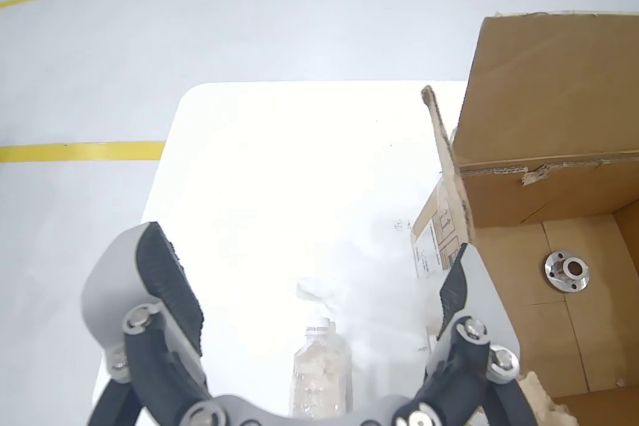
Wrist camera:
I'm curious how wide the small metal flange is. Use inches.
2.3 in

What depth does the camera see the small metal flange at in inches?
14.0 in

